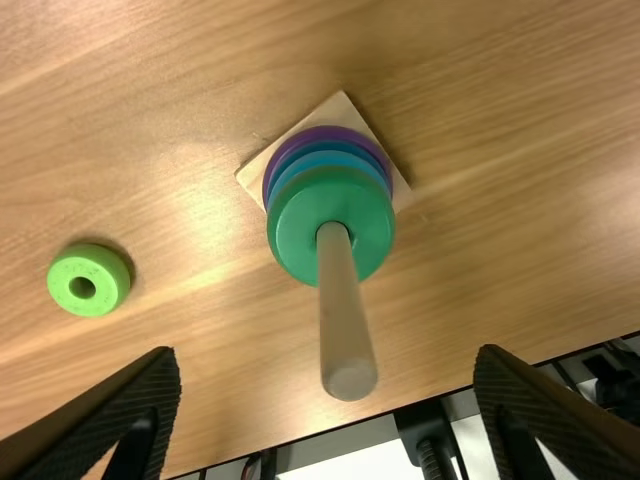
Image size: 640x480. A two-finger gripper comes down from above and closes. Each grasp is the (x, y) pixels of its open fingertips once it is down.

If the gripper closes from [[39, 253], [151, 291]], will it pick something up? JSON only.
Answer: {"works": true}

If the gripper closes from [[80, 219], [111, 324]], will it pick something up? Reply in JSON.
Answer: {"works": true}

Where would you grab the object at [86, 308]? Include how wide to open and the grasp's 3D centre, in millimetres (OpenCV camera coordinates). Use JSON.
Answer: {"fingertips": [[50, 240], [136, 308]], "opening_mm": 75, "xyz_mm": [-164, 27, 279]}

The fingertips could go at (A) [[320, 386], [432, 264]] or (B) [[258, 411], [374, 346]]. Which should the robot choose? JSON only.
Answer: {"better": "A", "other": "slips"}

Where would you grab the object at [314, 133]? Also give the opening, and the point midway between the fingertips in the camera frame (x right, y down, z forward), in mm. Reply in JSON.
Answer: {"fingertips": [[282, 329], [399, 305]], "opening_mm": 37, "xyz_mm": [5, 25, 123]}

